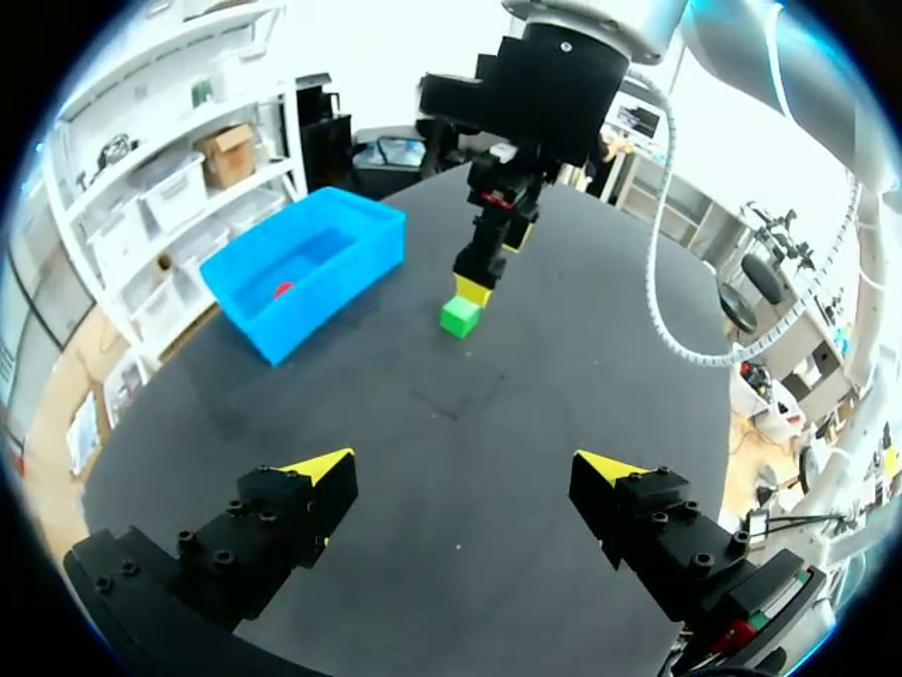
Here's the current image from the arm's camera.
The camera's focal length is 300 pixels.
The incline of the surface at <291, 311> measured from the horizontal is 86°.
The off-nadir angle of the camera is 38°.
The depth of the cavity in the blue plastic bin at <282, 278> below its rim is 6.9 cm.
